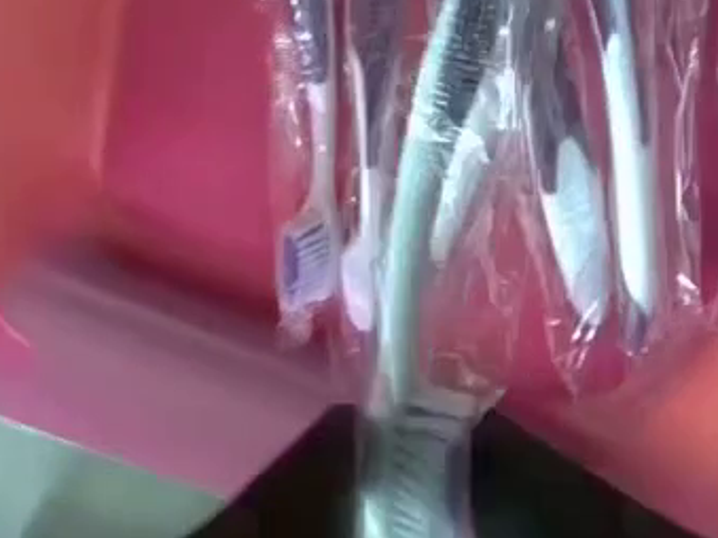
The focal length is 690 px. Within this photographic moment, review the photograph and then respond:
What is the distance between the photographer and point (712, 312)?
0.551 ft

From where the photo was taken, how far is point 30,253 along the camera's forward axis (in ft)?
0.582

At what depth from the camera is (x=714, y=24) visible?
0.127 metres

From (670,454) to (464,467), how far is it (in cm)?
11.0

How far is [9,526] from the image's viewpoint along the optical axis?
2267mm

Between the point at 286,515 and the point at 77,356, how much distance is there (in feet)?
0.379

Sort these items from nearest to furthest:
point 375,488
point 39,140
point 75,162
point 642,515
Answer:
point 642,515 < point 375,488 < point 39,140 < point 75,162

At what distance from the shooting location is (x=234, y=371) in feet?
0.588

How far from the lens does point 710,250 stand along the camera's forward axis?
15.7 cm

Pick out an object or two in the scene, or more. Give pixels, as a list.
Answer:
- wrapped toothbrush [411,418]

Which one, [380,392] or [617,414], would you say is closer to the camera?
[380,392]

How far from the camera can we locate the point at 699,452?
6.70 inches

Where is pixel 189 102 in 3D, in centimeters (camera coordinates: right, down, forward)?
(-4.1, -4.0, 17.0)

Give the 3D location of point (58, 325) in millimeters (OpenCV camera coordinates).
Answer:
(-74, 14, 168)

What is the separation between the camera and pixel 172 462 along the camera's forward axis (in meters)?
0.161

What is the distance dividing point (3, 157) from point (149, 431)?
0.069 m

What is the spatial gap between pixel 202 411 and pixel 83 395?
0.028 m

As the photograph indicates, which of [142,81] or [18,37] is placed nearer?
[18,37]
